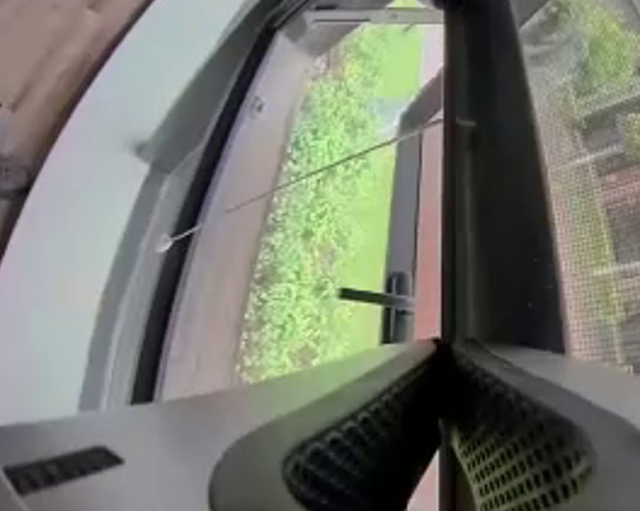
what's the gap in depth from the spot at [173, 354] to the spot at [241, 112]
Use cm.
7.4 cm
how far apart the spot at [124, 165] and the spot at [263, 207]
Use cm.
86.5 cm
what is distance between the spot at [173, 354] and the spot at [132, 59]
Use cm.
122.5 cm
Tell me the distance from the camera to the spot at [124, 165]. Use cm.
120.2 cm
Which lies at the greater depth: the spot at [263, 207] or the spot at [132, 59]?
The spot at [132, 59]
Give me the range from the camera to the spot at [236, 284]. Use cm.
54.2 cm
